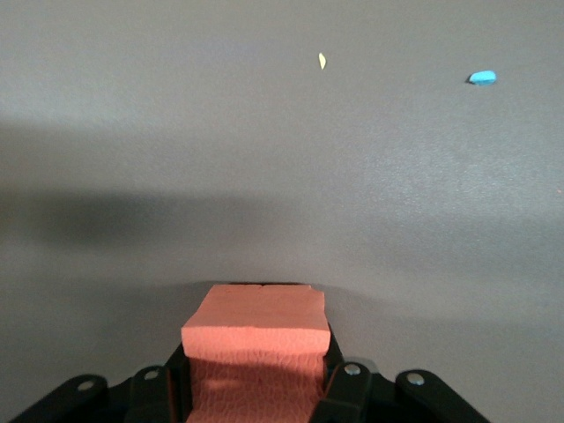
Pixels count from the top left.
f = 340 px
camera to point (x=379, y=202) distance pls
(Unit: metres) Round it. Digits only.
0.19
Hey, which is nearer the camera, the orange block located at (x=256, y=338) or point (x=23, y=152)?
orange block located at (x=256, y=338)
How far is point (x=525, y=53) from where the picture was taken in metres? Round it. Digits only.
0.18
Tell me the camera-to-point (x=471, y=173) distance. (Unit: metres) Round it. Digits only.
0.19
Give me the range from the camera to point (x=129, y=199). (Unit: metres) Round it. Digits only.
0.20
